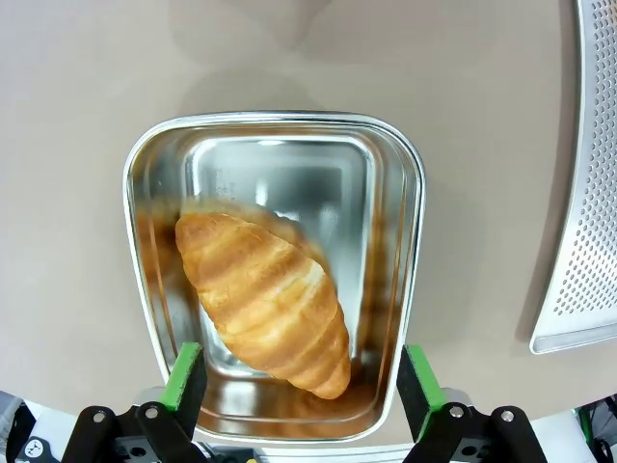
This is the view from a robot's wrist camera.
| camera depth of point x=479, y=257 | 210 mm. |
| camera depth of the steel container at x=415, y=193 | 135 mm. |
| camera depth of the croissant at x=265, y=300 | 174 mm. |
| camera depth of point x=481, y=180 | 190 mm. |
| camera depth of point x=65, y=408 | 288 mm. |
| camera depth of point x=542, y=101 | 169 mm. |
